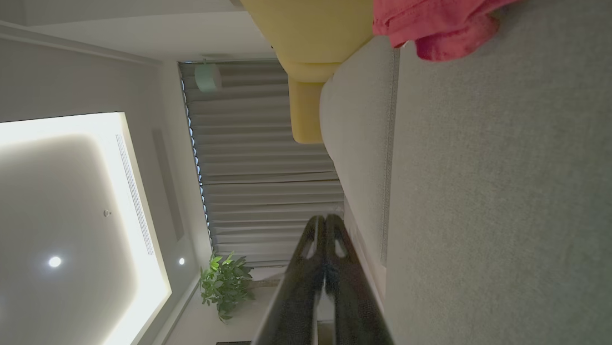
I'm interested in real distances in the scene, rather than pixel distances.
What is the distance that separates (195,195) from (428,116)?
3.999m

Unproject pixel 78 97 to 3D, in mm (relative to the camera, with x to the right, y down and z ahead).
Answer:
(-1797, -591, 2279)

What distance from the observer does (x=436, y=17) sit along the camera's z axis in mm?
155

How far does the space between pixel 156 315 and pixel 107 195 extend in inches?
56.98

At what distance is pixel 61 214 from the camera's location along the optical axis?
2.021m

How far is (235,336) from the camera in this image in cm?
288.9

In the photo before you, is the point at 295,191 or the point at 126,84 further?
the point at 295,191

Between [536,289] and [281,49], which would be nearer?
[536,289]

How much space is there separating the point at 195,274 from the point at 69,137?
2569mm

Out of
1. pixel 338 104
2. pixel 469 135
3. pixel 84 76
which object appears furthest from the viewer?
pixel 84 76

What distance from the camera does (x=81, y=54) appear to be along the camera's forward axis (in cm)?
234.6

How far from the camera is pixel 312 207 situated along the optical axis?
12.886 ft

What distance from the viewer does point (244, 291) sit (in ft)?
11.335

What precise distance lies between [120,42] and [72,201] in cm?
130.0

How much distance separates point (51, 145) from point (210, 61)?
1.769m

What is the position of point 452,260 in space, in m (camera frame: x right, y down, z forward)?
(0.113, 0.067, 0.199)

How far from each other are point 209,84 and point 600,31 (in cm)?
330.2

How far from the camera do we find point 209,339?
2.881 m

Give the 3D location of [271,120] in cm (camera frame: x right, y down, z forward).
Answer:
(-43.4, -66.1, 365.0)

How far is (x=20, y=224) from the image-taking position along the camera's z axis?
1.640m

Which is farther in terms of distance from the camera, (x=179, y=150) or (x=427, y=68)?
(x=179, y=150)

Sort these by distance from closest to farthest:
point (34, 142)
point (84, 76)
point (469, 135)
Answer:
point (469, 135) → point (34, 142) → point (84, 76)

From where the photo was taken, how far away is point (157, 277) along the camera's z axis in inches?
120.17
